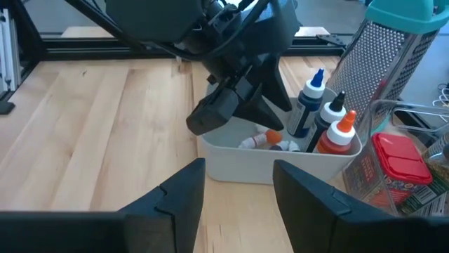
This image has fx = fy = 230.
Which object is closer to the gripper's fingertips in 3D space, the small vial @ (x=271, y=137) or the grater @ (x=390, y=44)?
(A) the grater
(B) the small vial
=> B
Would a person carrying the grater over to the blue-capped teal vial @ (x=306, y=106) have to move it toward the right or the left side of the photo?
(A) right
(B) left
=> B
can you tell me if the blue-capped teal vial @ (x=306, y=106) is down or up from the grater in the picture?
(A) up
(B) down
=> B
